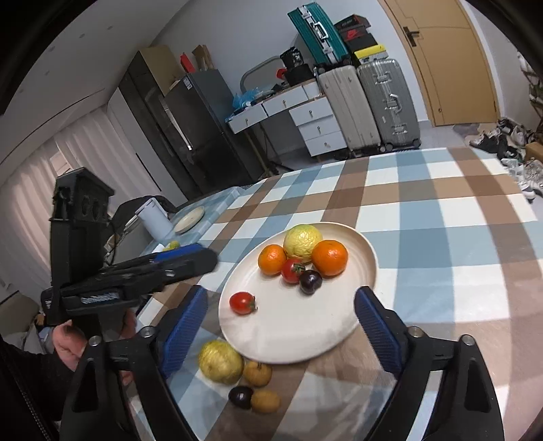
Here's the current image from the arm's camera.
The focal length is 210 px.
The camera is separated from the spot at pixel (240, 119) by 2.052 meters.
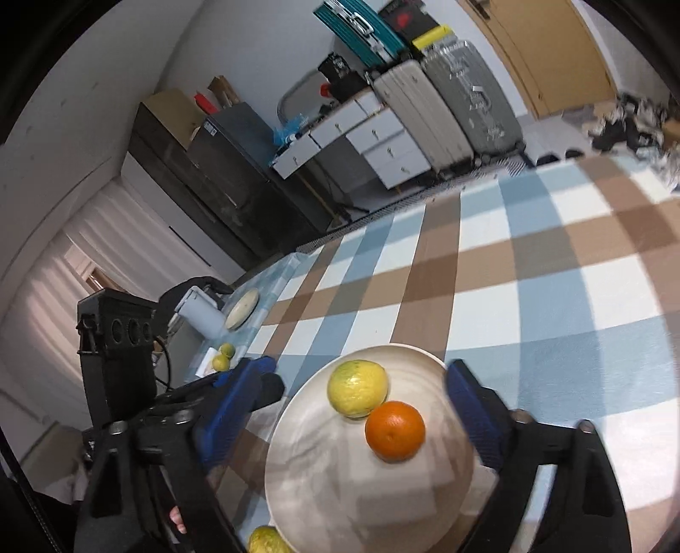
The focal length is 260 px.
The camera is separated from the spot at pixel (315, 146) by 1.835 meters.
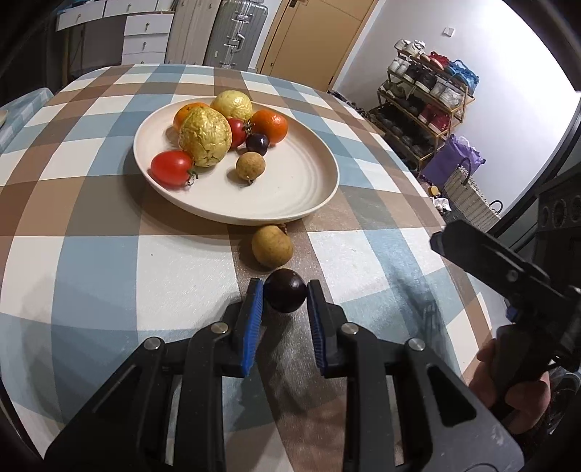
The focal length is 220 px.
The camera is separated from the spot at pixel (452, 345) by 0.188 meters.
